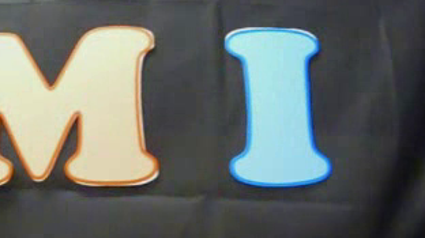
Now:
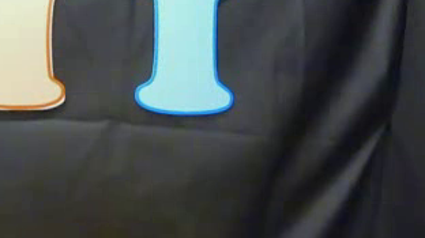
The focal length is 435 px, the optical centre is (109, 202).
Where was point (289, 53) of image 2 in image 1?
[382, 113]
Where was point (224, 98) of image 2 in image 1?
[321, 167]
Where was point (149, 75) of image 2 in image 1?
[243, 146]
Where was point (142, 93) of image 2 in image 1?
[237, 165]
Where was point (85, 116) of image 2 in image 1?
[179, 191]
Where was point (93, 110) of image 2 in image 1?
[188, 185]
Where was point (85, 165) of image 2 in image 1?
out of view
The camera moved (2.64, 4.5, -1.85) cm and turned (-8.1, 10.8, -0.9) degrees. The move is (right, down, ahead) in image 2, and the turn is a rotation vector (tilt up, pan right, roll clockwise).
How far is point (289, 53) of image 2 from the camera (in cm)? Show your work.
In image 1: (382, 113)
Lens distortion: too large to triangulate
Estimated depth ~ 73.2 cm
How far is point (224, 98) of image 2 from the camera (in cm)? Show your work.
In image 1: (321, 167)
Lens distortion: too large to triangulate
Estimated depth ~ 75.9 cm
